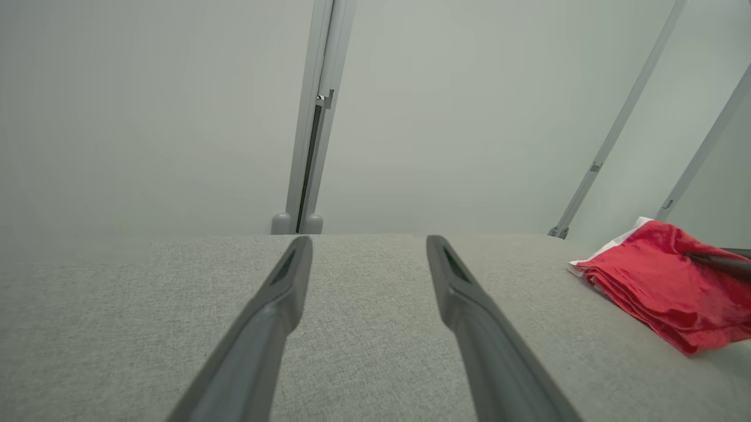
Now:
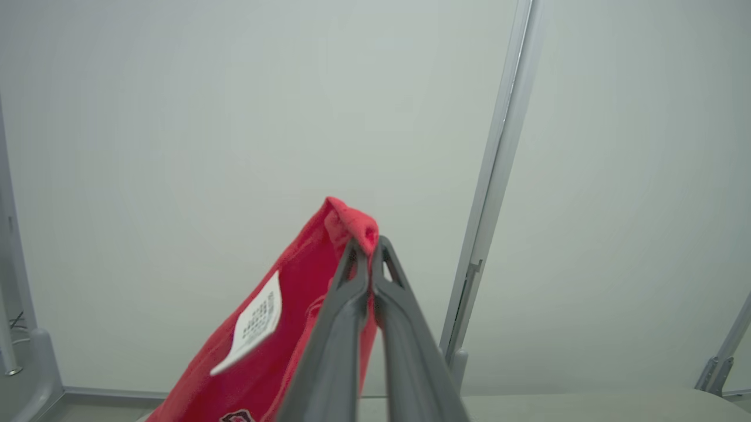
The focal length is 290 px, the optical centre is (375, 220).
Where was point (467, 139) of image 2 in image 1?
out of view
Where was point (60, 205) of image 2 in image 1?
out of view
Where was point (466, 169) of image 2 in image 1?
out of view
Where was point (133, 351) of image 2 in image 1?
out of view
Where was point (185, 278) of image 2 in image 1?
out of view
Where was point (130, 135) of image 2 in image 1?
out of view
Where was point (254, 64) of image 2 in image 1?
out of view
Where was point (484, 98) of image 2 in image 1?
out of view
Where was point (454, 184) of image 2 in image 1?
out of view
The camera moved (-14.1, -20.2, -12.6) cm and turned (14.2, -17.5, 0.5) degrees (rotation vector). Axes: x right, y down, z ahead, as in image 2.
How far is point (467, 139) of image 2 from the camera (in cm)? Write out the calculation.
Match in image 1: out of view, so can't triangulate
Estimated depth ≈ 62.6 cm
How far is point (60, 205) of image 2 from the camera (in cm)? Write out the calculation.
Match in image 1: out of view, so can't triangulate
Estimated depth ≈ 51.9 cm
